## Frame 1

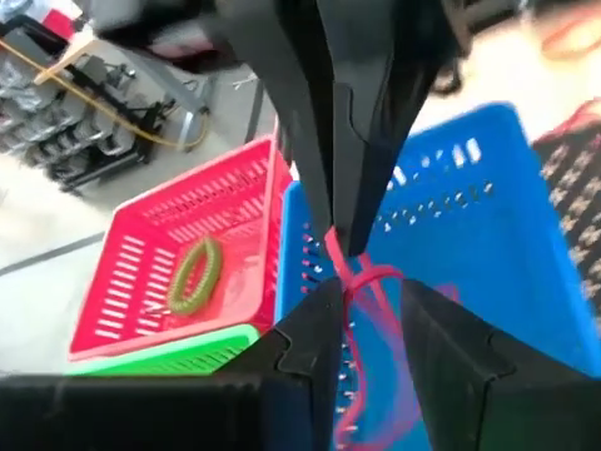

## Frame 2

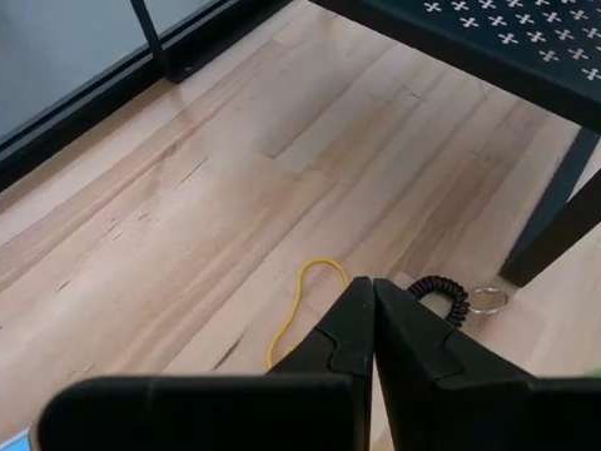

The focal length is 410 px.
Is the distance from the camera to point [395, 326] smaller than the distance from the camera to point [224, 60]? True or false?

True.

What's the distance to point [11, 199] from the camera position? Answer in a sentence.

Relative to the camera, point [11, 199] sits at a depth of 0.294 m.

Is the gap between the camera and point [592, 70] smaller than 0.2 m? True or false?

True.

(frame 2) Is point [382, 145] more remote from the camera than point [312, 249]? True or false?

True.

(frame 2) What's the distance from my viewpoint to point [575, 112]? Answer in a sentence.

Point [575, 112] sits 0.132 m from the camera.

